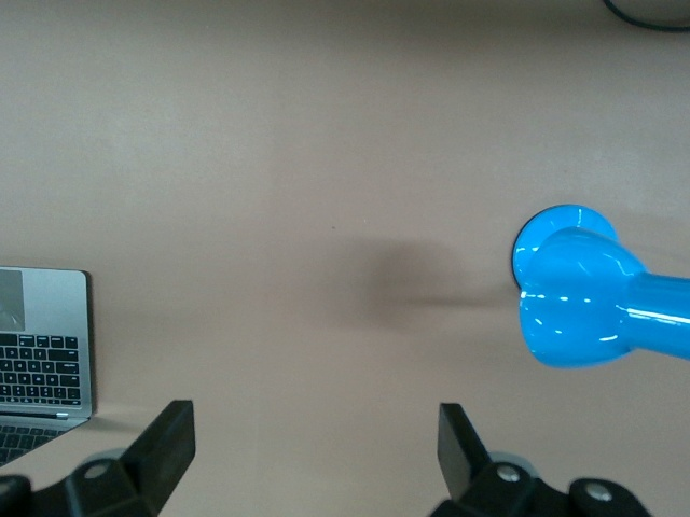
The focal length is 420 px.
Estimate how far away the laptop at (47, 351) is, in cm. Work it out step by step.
Actual size ≈ 21.9 cm
Edge pixels: (47, 269), (47, 441)
Size in pixels = 441 − 269 = 172 px
Distance from the camera = focal length × actual size ÷ size in pixels = 420 × 21.9 ÷ 172 = 53.5 cm
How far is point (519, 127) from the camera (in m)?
0.54
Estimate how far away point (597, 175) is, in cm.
54.9
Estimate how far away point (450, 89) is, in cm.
53.4
